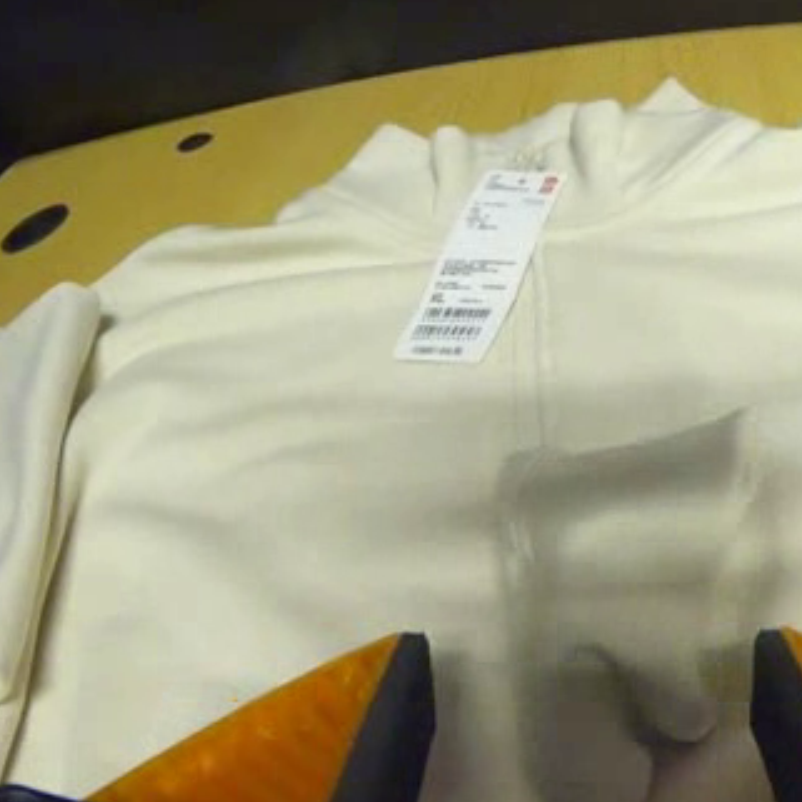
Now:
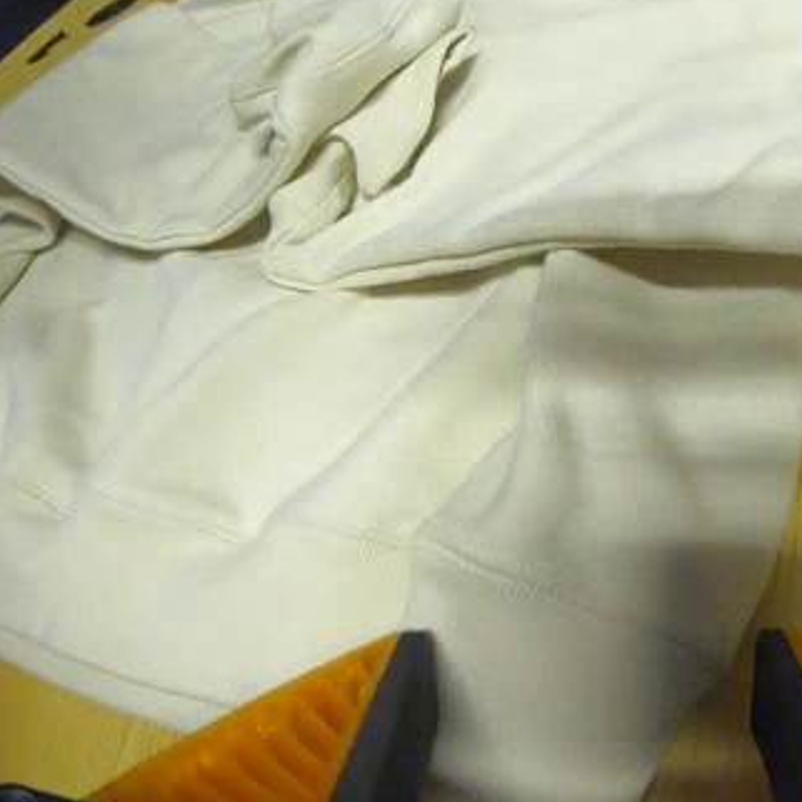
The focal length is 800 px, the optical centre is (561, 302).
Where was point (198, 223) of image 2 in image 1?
hidden
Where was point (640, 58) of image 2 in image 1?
out of view
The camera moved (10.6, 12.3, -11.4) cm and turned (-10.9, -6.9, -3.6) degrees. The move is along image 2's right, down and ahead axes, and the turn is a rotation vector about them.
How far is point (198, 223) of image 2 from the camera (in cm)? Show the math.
In image 1: hidden, so can't triangulate
Estimated depth ≈ 28.5 cm
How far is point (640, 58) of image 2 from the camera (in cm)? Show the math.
In image 1: out of view, so can't triangulate
Estimated depth ≈ 28.4 cm
